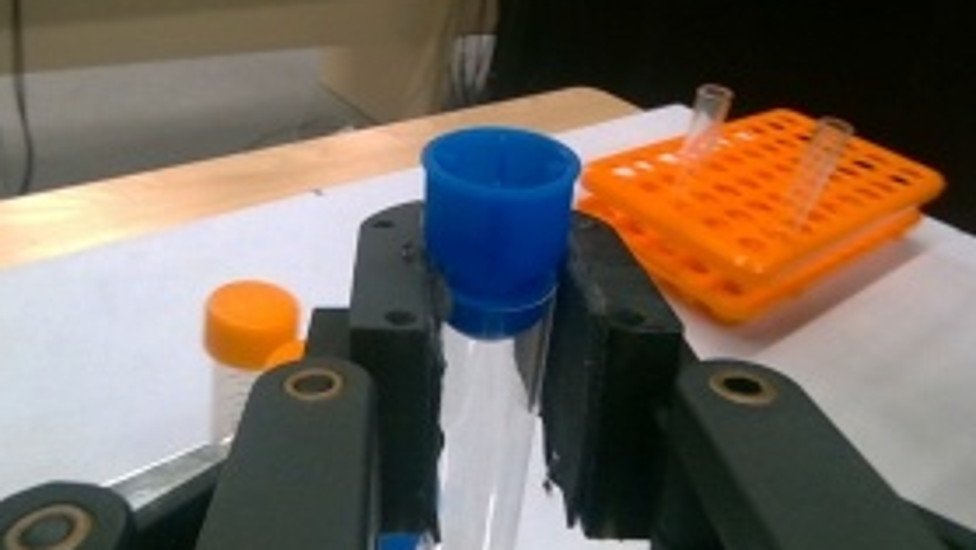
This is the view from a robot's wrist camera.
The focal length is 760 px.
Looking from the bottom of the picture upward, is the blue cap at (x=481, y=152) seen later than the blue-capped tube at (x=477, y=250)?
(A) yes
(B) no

(A) yes

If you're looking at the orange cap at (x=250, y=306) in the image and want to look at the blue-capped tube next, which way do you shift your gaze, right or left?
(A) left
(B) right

(B) right

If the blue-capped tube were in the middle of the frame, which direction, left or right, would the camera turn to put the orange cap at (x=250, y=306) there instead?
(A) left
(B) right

(A) left

